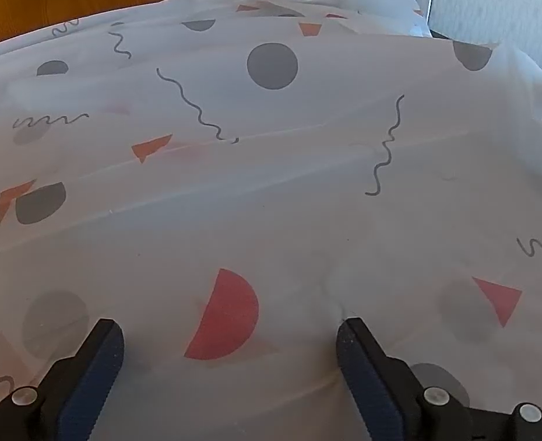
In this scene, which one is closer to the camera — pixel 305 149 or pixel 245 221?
pixel 245 221

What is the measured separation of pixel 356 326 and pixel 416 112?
15.6 centimetres

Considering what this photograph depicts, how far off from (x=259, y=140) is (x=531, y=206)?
0.555ft

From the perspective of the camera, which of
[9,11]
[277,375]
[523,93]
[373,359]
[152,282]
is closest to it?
[373,359]

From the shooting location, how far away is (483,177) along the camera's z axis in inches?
7.33

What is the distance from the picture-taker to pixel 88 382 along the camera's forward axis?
0.247ft

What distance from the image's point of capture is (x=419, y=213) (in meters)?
0.164

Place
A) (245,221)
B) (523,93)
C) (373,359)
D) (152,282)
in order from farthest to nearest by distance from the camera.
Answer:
(523,93), (245,221), (152,282), (373,359)

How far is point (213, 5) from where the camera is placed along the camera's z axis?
365mm

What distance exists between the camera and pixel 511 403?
9.9 centimetres

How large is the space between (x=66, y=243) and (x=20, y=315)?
0.132 ft

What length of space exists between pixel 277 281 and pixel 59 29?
0.384 meters

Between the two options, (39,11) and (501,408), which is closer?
(501,408)

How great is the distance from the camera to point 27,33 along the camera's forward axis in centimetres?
30.4

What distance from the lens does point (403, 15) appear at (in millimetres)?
344

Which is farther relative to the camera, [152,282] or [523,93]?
[523,93]

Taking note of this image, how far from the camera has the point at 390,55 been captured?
0.199 m

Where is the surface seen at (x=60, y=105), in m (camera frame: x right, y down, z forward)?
(-0.156, -0.088, 0.227)

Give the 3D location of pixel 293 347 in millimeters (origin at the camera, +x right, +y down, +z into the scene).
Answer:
(8, 43, 116)

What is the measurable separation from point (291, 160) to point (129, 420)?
0.142 meters

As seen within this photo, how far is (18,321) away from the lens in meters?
0.112

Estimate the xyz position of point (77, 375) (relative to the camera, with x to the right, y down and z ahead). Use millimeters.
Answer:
(-47, 39, 74)

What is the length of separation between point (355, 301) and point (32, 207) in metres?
0.161
